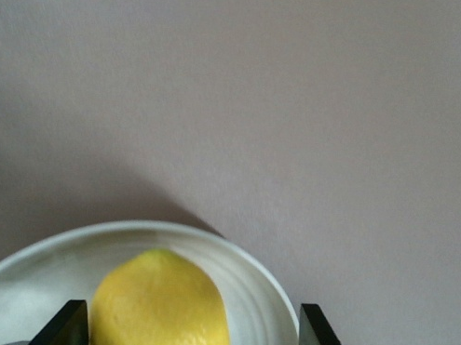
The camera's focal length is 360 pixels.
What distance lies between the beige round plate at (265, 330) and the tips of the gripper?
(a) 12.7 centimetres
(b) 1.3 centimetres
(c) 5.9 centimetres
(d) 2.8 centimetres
(c) 5.9 centimetres
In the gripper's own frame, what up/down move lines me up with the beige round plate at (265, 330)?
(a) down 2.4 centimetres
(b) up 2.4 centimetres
(a) down 2.4 centimetres
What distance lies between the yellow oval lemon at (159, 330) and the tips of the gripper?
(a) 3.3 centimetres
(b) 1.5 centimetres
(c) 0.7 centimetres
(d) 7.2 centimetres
(a) 3.3 centimetres
